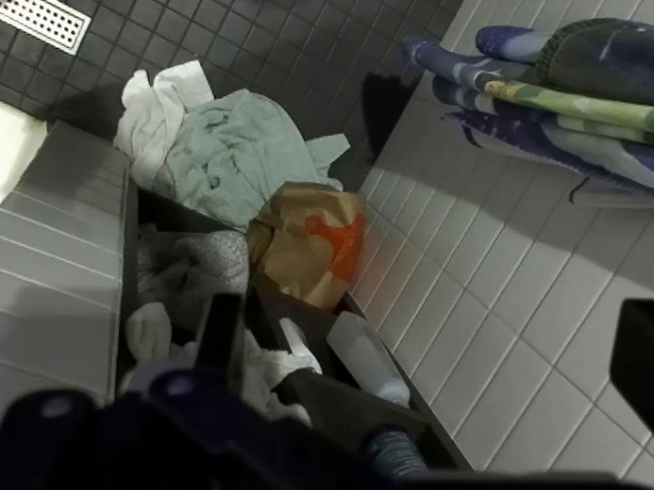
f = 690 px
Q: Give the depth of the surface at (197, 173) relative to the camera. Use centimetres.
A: 100.1 cm
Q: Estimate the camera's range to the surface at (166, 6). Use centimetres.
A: 102.9 cm
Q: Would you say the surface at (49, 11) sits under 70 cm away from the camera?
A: no
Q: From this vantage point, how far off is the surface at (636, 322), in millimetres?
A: 153 mm
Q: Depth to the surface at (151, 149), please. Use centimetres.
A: 102.7 cm
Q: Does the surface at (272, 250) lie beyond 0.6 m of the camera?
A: yes
